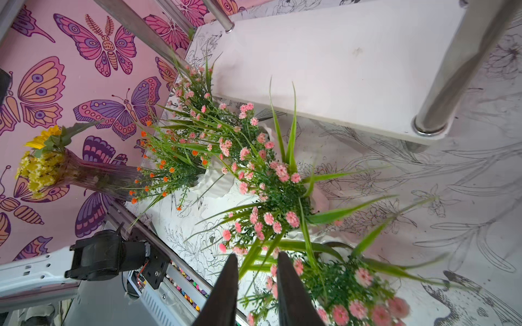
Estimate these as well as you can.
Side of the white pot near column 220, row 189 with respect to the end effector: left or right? Should be left.
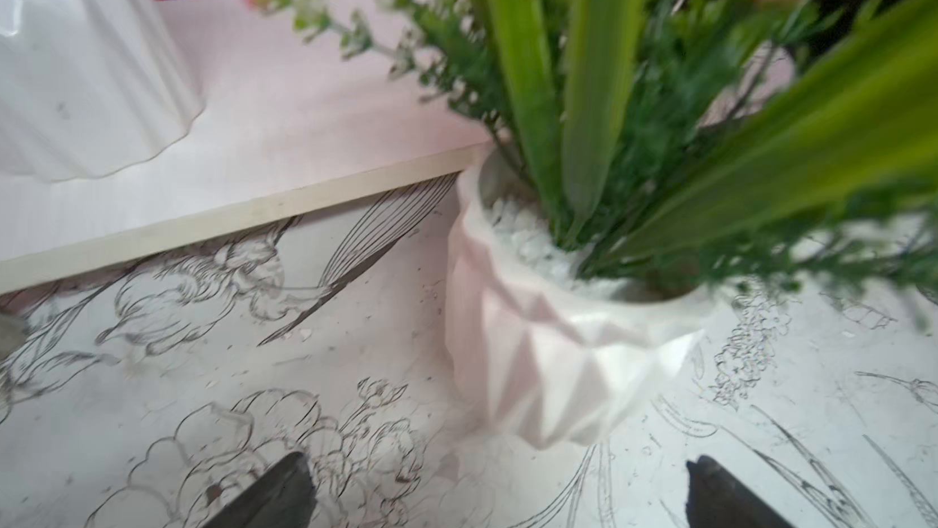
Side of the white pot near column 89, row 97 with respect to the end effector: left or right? Should be left.
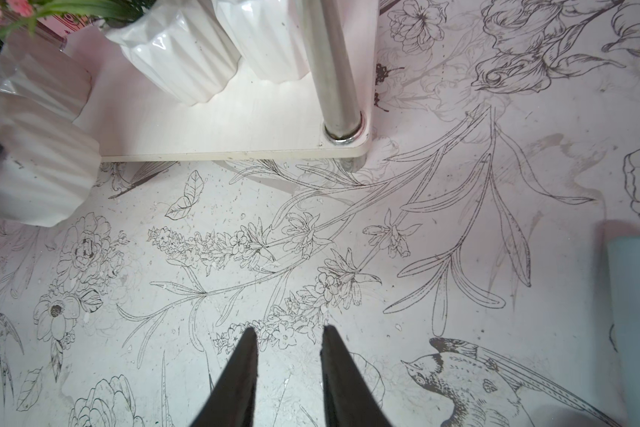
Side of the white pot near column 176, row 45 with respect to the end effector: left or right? Should be left.
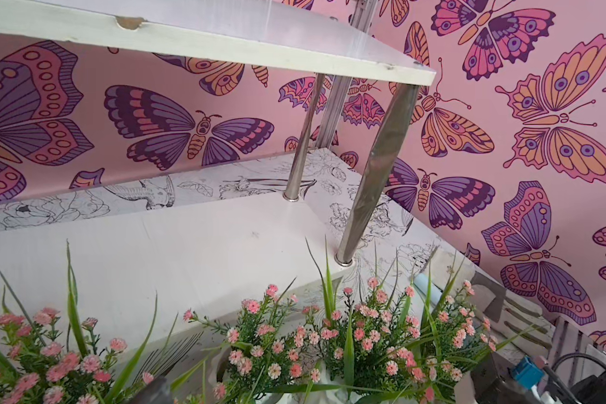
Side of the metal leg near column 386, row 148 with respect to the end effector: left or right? Should be right.
